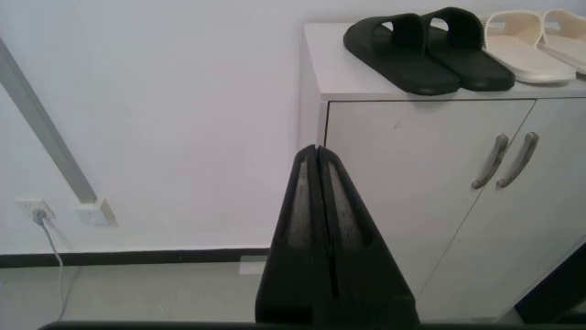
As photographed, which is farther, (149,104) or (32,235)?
(32,235)

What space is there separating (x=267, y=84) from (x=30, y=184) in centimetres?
62.2

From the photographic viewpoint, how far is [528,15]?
37.8 centimetres

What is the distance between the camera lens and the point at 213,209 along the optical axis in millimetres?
780

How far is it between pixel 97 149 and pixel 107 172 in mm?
65

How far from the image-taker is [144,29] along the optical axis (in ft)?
1.641

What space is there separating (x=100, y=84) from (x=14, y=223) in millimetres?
531

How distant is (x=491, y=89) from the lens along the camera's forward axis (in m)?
0.314

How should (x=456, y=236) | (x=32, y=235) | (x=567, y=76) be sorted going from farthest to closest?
(x=32, y=235)
(x=456, y=236)
(x=567, y=76)

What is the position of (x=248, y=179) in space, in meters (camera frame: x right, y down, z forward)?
(-0.103, 0.028, 0.716)

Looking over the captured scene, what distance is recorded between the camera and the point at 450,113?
331 mm

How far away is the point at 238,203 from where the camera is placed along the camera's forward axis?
76.9cm

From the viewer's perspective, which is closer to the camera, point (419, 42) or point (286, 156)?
point (419, 42)

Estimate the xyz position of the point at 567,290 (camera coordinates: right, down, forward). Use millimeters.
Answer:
(644, 286, 676)

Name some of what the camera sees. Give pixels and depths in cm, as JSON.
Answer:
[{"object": "black slippers", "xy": [426, 50], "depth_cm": 37.2}, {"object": "cabinet", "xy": [413, 165], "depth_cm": 37.7}]

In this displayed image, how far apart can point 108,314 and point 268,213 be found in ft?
1.701

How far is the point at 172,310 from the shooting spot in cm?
82.6

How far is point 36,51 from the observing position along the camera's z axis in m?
0.511
